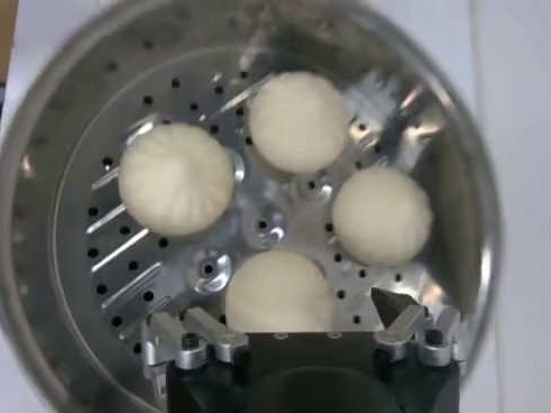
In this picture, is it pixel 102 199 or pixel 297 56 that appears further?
pixel 297 56

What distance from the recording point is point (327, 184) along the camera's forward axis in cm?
29.3

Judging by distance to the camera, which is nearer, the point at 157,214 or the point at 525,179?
the point at 157,214

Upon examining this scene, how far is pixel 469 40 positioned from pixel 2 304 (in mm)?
609

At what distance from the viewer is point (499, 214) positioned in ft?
0.764

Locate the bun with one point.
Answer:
[277,295]

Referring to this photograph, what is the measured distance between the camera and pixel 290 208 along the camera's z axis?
28.3 cm

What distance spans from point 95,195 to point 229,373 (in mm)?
170

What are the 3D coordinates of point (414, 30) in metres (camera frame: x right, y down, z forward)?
(0.193, -0.243, 0.511)

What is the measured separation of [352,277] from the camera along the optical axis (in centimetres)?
28.3

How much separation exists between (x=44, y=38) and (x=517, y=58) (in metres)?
0.606

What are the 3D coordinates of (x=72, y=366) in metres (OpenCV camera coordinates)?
(-0.112, 0.088, 0.202)

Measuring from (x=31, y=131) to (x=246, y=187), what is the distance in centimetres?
13.8

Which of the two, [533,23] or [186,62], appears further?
[533,23]

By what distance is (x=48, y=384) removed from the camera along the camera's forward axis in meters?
0.172

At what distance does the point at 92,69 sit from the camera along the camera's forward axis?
8.90 inches

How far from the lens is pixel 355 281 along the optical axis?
0.927 ft

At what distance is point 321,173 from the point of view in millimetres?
293
